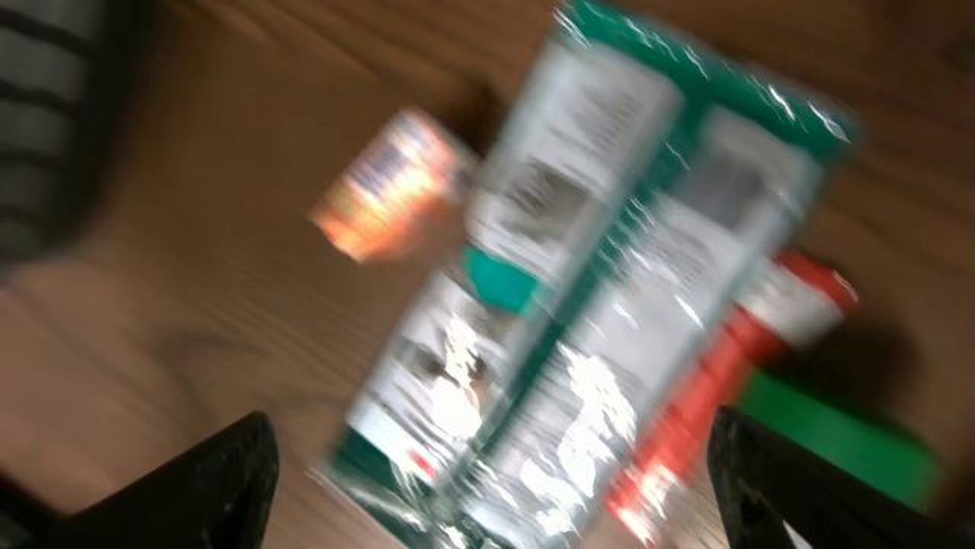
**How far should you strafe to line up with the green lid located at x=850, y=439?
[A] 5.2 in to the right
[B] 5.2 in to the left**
A

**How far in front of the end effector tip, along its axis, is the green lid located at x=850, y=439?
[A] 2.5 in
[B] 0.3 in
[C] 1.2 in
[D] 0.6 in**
A

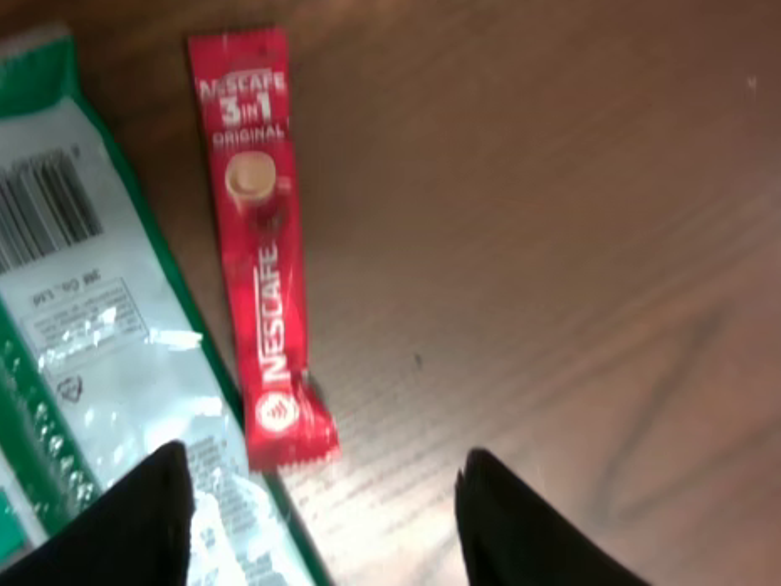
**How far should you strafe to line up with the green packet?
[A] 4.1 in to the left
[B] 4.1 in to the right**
A

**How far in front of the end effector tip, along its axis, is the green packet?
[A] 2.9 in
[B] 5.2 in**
A

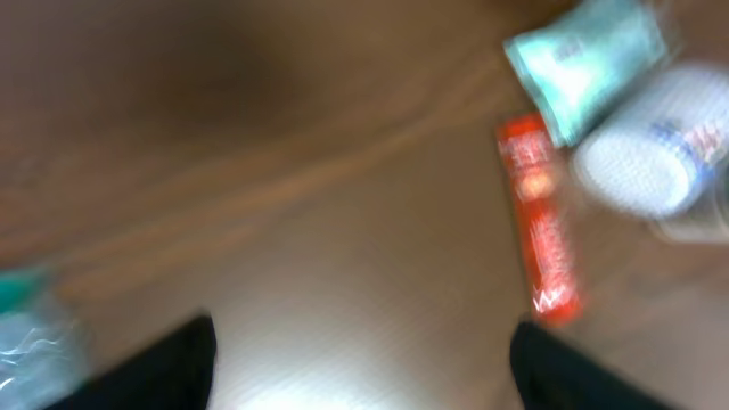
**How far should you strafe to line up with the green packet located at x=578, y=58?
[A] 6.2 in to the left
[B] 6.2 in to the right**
B

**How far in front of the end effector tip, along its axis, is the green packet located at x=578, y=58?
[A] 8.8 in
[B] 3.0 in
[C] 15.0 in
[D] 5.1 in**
A

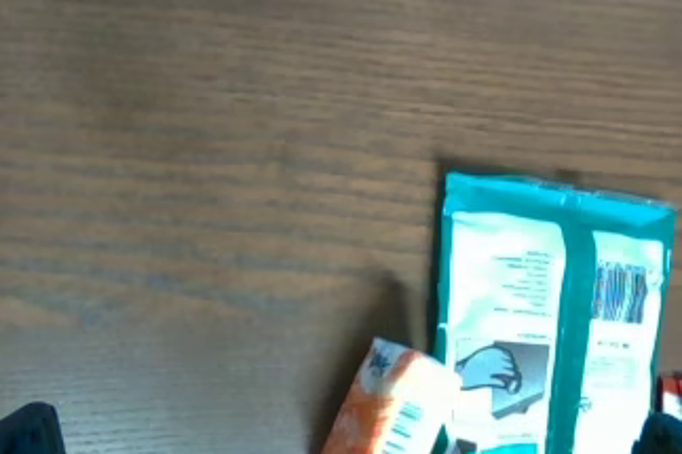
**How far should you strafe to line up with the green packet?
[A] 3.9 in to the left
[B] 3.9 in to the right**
B

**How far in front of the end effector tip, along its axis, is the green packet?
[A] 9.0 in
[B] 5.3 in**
A

